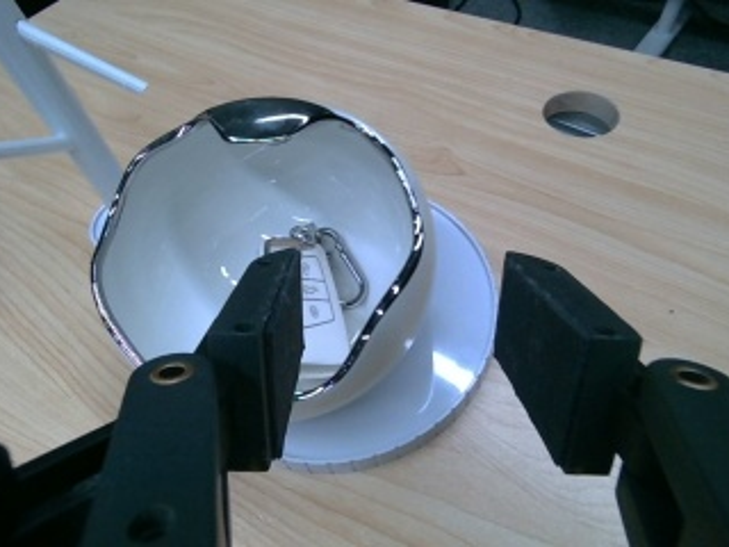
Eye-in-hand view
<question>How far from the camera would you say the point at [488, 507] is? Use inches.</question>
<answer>8.2 inches</answer>
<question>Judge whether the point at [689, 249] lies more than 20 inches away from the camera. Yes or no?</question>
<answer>no</answer>
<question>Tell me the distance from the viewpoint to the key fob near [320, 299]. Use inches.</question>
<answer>8.7 inches</answer>
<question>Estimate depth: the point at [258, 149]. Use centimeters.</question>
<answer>23.0 centimeters</answer>
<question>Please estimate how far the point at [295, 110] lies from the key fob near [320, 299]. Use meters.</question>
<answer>0.082 meters</answer>
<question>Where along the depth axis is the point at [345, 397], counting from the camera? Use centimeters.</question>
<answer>18.1 centimeters</answer>
